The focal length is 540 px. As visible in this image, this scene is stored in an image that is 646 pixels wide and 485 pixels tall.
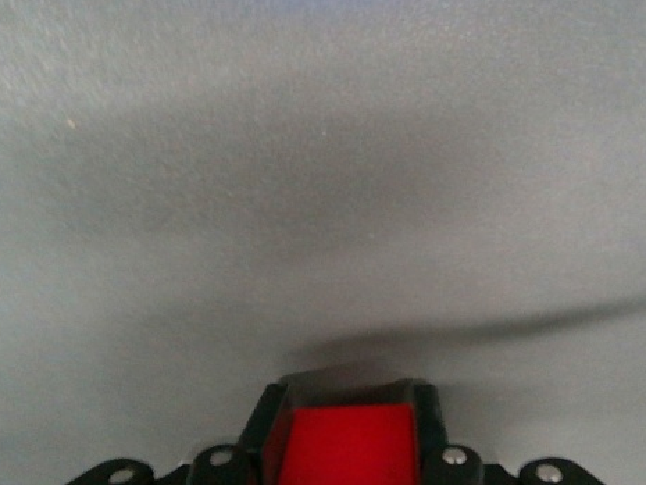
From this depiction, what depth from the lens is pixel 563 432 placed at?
0.15m

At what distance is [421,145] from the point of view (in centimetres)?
12.9

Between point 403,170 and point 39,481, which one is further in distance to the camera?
point 39,481

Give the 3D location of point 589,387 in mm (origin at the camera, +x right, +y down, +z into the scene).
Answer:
(77, 42, 148)

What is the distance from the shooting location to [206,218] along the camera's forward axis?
0.14 metres

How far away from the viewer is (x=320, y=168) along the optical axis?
13.3 cm

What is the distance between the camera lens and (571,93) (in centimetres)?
12.2

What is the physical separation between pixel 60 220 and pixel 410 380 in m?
0.10

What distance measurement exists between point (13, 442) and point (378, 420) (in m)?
0.11

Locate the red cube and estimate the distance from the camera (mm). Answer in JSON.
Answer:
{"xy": [343, 475], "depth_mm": 128}

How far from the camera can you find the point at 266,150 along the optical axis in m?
0.13

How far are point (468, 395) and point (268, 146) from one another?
8.9cm

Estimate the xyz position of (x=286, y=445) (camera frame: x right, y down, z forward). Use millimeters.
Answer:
(-9, 52, 140)

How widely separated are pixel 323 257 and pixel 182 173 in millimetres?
41

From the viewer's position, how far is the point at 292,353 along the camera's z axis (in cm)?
15.2

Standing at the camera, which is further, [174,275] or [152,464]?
[152,464]

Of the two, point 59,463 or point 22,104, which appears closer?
point 22,104

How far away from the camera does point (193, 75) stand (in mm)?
128
